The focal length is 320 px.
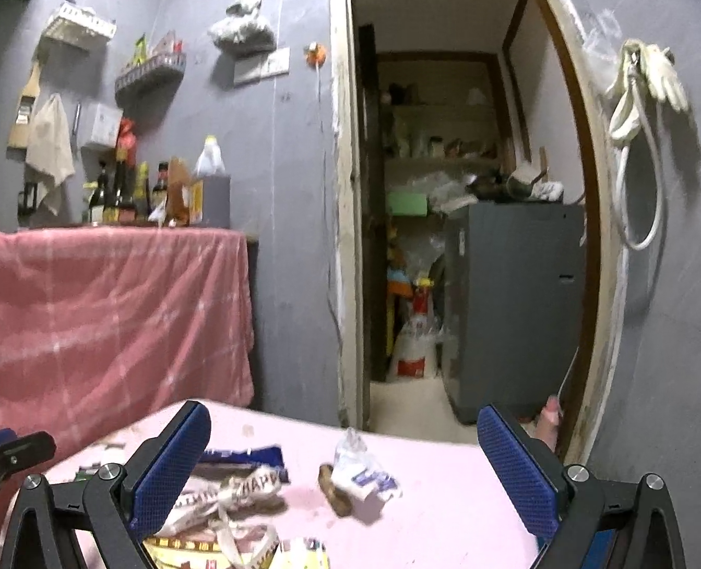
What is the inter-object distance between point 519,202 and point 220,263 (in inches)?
39.41

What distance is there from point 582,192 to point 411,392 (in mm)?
1207

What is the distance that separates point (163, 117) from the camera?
0.822 meters

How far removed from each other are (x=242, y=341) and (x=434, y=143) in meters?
1.785

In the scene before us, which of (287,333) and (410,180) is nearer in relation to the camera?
(287,333)

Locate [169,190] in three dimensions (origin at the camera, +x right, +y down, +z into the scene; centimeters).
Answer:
(-43.2, -23.7, 66.4)

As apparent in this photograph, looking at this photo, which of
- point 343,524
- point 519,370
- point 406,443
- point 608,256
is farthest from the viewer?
point 519,370

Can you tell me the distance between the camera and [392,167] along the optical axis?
1919mm

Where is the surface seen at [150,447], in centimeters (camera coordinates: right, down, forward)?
(-5.7, 4.5, 6.9)

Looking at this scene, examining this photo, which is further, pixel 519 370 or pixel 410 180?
pixel 410 180

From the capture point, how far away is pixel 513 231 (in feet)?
3.335

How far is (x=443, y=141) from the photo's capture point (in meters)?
1.893

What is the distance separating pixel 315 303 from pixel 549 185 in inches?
46.91

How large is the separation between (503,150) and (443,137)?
1.314 feet

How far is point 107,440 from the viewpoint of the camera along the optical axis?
267 millimetres

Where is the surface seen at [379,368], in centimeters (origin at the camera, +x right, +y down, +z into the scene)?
(15.4, 43.7, 162.7)

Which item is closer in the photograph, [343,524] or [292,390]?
[343,524]

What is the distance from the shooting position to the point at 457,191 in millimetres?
1789

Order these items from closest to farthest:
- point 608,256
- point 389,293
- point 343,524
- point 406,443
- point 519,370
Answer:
1. point 343,524
2. point 406,443
3. point 608,256
4. point 519,370
5. point 389,293

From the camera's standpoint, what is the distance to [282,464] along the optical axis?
0.262 metres

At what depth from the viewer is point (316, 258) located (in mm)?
779

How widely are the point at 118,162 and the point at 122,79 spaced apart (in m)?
0.436

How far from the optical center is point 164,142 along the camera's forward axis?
2.711ft
